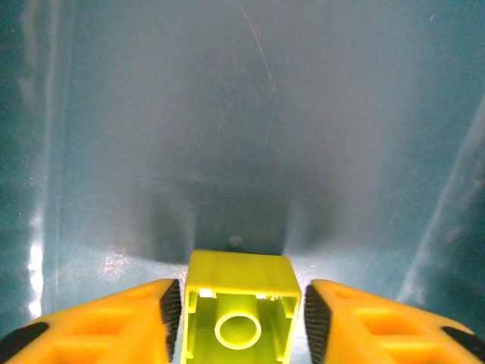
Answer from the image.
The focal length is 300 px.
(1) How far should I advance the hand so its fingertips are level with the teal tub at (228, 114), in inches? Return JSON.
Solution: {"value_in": 0.7}
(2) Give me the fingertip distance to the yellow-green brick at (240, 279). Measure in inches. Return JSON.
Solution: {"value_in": 0.5}
